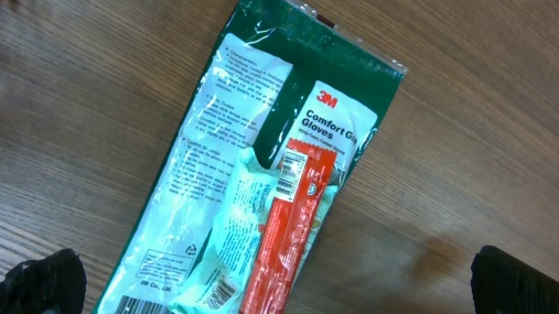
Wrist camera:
Is the red stick pack @ (309, 160) less than 200 millimeters from where the fingers end? yes
